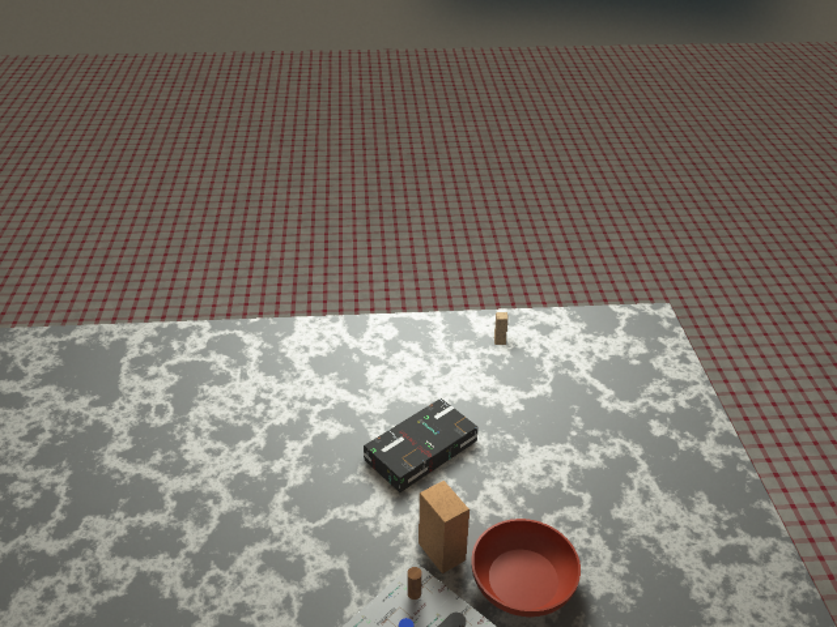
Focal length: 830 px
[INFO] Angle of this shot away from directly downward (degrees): 52
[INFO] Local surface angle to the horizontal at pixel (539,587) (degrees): 0
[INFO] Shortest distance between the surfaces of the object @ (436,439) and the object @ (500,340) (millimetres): 191
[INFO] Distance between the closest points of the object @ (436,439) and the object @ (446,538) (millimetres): 86
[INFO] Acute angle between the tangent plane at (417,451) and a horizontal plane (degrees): 0
